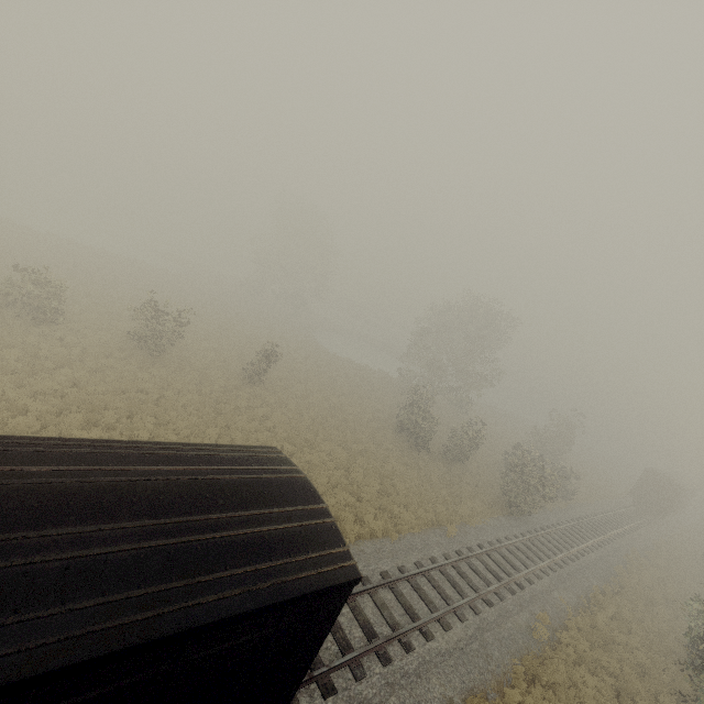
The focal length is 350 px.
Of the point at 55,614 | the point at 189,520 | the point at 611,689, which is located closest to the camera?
the point at 55,614

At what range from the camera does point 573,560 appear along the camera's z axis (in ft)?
67.7

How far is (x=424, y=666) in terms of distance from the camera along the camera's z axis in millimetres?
10227

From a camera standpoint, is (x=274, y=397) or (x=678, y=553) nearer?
(x=274, y=397)

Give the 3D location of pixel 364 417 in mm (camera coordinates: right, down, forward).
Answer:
(1030, 5328, 28656)

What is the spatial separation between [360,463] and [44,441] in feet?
57.5

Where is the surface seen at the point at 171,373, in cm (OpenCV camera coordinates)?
(-1089, 129, 2119)

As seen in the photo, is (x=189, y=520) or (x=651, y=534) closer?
(x=189, y=520)

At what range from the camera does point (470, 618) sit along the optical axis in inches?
499

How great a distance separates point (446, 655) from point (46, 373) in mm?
19466

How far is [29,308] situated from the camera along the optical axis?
2014 centimetres

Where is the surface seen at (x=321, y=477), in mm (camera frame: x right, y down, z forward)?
(-1495, 6223, 17391)

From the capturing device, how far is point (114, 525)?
427 cm

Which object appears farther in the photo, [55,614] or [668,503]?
[668,503]

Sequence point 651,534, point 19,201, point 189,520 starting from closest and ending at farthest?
point 189,520
point 651,534
point 19,201

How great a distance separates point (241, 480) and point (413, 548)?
12.0 meters

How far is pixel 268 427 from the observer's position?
20328mm

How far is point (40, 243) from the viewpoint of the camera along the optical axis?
32344 millimetres
